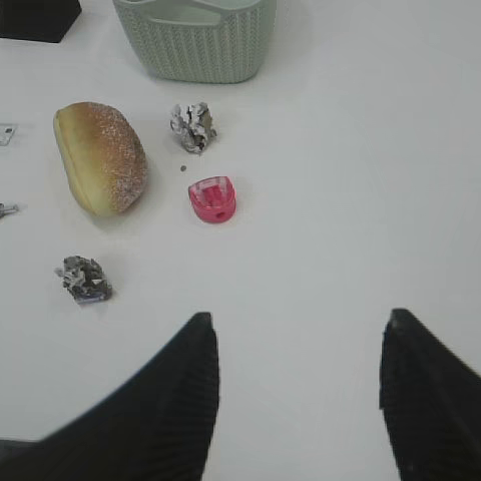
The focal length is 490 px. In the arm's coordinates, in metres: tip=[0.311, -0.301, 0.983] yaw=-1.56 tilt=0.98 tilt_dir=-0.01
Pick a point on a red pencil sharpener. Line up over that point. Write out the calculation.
Red pencil sharpener: at (212, 195)
Spot straight below the gripper: (277, 449)
Gap right in the picture ≈ -0.056 m
Gap up in the picture ≈ 0.192 m
Picture right, in the arm's axes = (cos(yaw), sin(yaw)) = (cos(-1.56), sin(-1.56)) = (0.011, -1.000)
Picture up, in the arm's axes = (-sin(yaw), cos(yaw)) = (1.000, 0.011)
Move = gap right · picture right + gap up · picture up = -0.056 · (0.011, -1.000) + 0.192 · (1.000, 0.011) = (0.191, 0.058) m
Goal = tip + move = (0.311, -0.301) + (0.191, 0.058) = (0.502, -0.243) m
Length of the move = √(0.191² + 0.058²) = 0.200 m
Lined up already (within 0.02 m)? 0.200 ≥ 0.02, so no
